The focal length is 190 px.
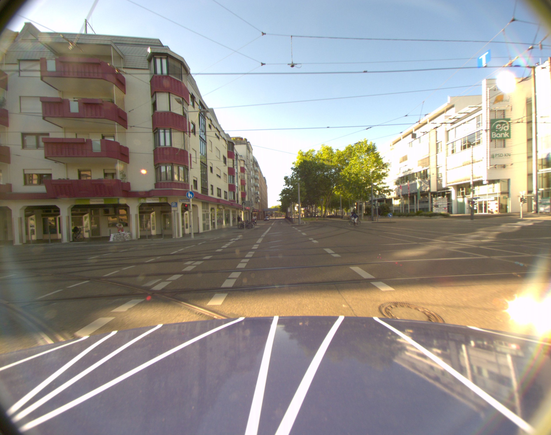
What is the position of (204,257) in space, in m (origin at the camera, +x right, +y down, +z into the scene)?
(-3.12, 1.61, 8.35)

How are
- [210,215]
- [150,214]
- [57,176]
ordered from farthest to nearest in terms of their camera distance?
[210,215] > [150,214] > [57,176]

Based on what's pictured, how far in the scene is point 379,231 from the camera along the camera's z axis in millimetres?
15460

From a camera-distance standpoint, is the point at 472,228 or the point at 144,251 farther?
the point at 472,228

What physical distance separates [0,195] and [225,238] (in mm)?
16145

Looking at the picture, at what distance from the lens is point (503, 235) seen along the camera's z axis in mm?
10937

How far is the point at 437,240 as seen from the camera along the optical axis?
1005 centimetres

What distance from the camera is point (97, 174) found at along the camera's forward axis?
1523cm

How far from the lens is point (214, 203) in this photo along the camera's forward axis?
23.5 meters

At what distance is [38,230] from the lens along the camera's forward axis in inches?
725

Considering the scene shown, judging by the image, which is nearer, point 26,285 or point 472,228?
point 26,285

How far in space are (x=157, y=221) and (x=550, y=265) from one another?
953 inches

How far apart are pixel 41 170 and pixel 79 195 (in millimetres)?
4439

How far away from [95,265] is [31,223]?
19143 mm

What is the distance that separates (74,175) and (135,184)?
4432mm

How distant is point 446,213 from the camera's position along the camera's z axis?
38.0m

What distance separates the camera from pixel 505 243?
870 centimetres

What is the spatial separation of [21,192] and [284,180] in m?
32.2

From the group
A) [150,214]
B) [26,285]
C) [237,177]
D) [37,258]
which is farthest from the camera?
[237,177]

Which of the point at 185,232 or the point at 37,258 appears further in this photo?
the point at 185,232

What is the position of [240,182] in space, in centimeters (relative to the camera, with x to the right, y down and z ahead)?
(-779, -788, 4134)

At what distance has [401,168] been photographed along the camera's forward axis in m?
62.7

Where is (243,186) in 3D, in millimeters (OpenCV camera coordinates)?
(-7512, -7495, 43355)
